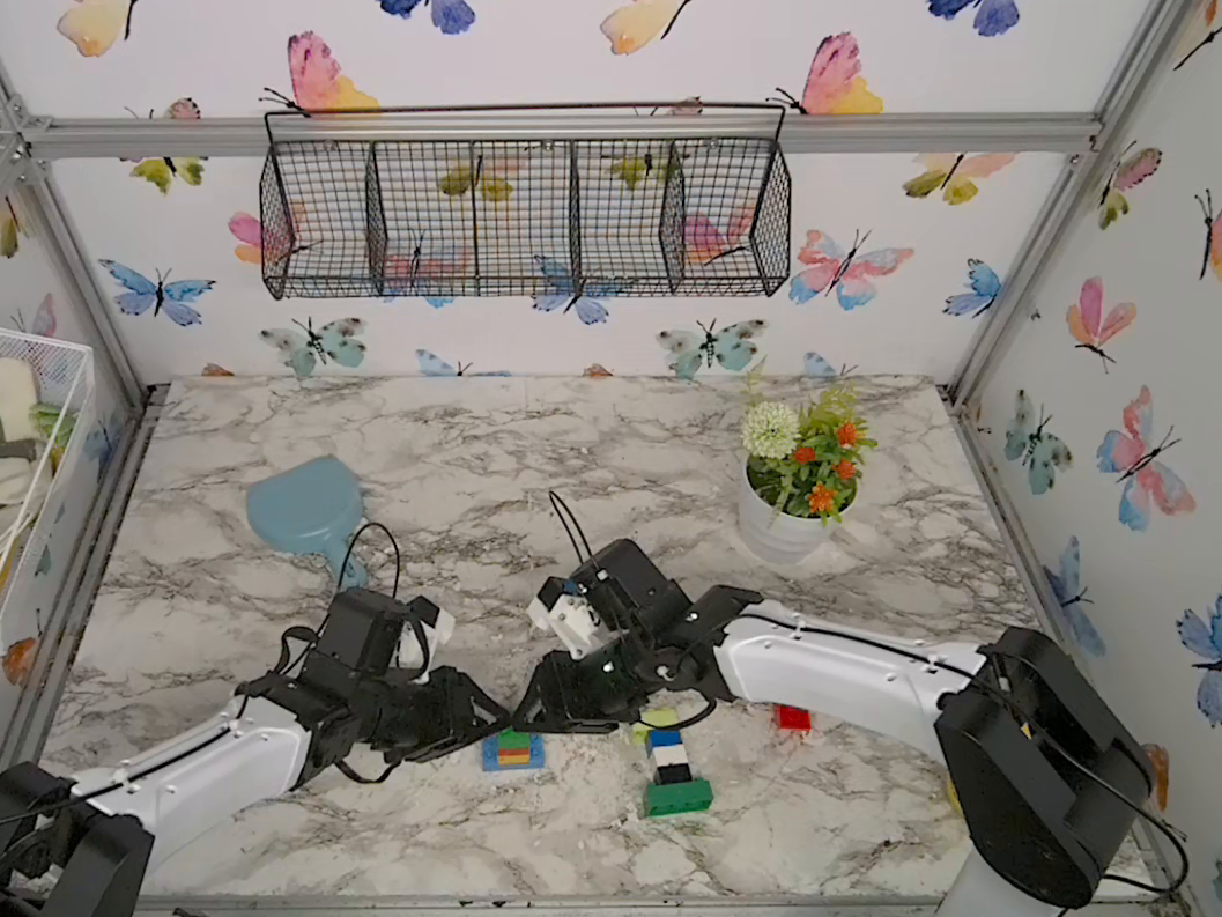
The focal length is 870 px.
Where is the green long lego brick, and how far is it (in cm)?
(663, 800), 85.8 cm
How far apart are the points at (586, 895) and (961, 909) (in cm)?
34.8
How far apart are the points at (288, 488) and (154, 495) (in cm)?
17.1
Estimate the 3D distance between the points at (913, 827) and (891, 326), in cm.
64.4
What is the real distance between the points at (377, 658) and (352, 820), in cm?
24.3
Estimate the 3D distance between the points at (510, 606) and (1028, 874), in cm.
61.0
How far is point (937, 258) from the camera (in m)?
1.107
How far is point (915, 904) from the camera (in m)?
0.827
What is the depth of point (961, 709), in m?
0.481
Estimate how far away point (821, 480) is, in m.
0.953
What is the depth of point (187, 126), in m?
0.950
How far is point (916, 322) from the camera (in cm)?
118.5
